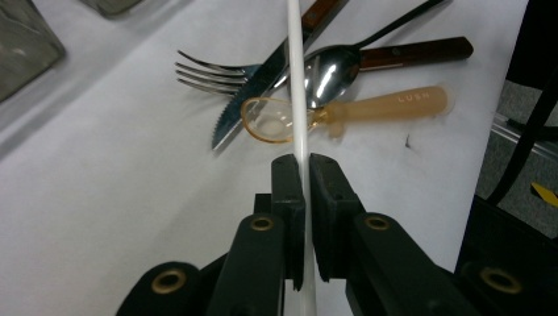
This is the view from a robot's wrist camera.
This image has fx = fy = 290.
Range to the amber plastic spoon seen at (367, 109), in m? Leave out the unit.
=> 0.158
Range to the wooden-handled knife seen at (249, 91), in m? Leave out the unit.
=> 0.167
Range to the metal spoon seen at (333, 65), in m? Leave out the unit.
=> 0.174
